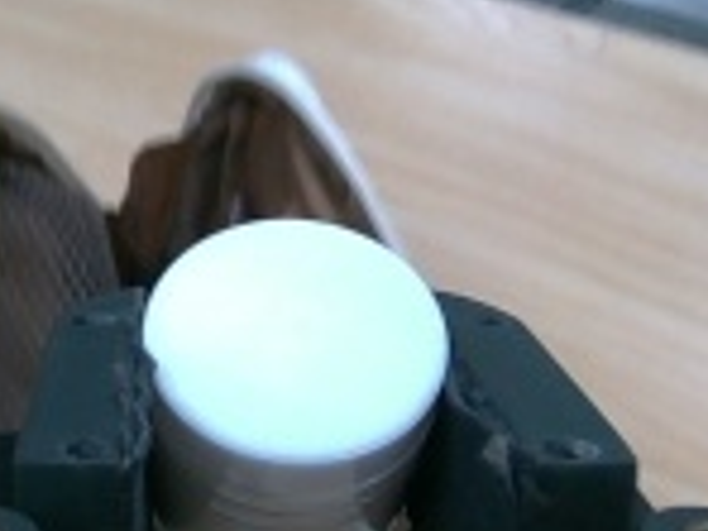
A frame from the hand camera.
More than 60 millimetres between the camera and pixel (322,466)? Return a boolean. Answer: True
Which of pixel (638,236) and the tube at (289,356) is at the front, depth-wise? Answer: tube at (289,356)
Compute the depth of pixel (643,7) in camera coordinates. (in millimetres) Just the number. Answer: 1674
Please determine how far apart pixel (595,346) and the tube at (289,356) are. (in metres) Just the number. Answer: 0.244
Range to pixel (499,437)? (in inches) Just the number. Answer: 3.2
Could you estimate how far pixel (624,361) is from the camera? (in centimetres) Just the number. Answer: 31.7
